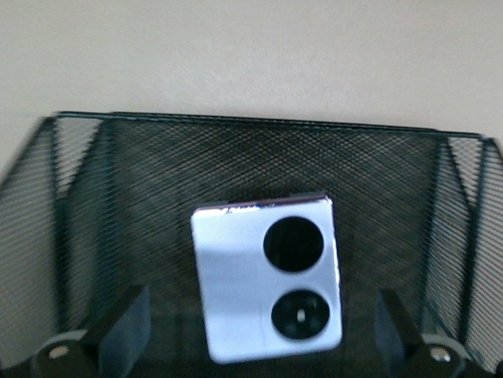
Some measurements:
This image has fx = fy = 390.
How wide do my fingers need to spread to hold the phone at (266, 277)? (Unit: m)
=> Roughly 0.075 m.
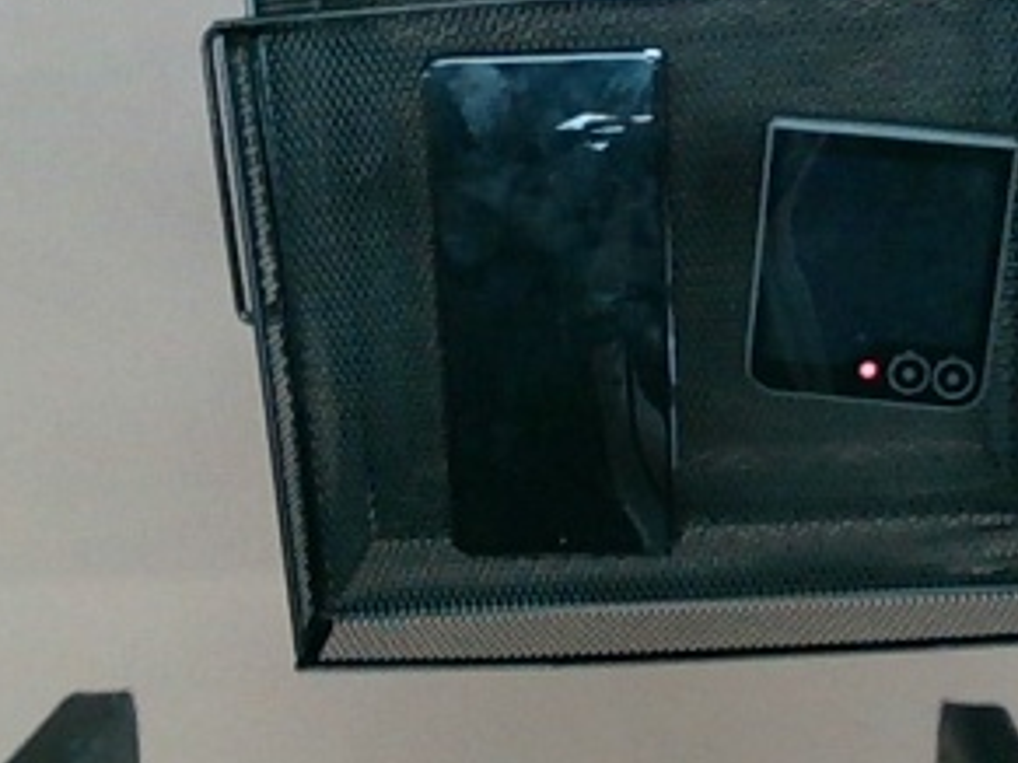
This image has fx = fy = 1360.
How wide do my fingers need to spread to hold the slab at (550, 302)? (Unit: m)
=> Roughly 0.070 m.
